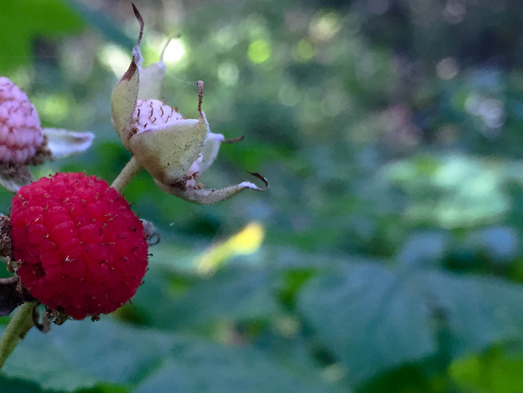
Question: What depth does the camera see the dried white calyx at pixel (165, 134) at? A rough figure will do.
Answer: About 5 inches.

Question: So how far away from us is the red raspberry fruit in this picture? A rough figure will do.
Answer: Roughly 5 inches from the viewpoint.

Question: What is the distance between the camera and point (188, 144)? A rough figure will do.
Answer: Roughly 5 inches from the viewpoint.

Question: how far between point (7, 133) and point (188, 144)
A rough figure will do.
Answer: Around 1 inch.

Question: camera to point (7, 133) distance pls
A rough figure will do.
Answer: 5 inches or so.

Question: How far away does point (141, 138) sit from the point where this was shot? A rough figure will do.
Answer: About 5 inches from the camera.

